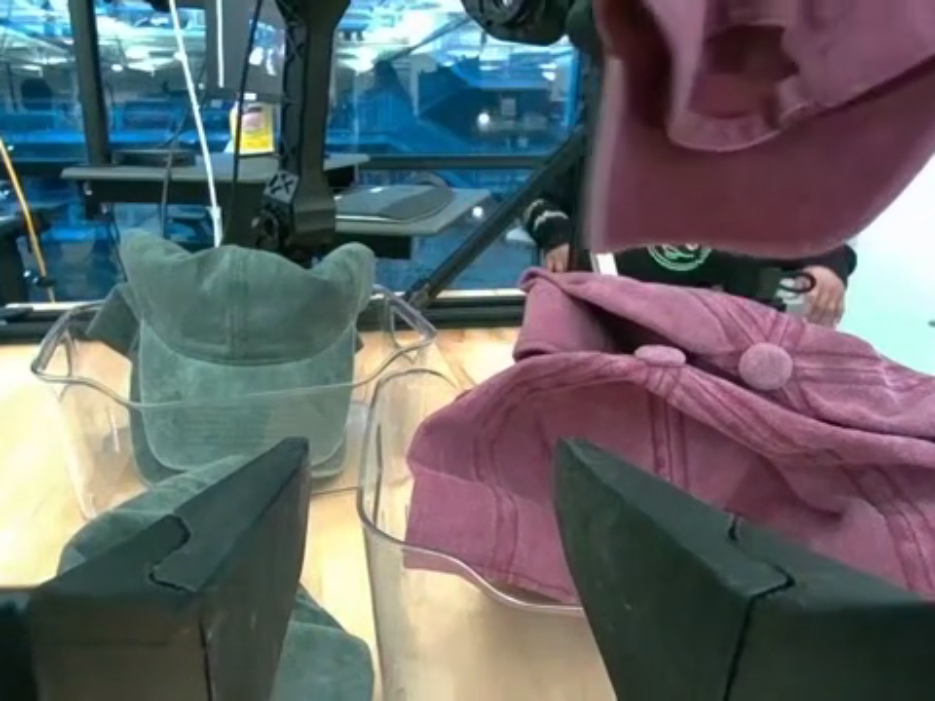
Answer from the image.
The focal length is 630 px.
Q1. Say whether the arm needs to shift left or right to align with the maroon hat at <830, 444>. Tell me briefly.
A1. Right.

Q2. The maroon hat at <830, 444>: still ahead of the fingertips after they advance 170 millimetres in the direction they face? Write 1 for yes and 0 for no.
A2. 0

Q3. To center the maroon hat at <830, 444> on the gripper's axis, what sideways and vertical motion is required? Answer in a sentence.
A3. You'd move 148 millimetres to the right and 48 millimetres down.

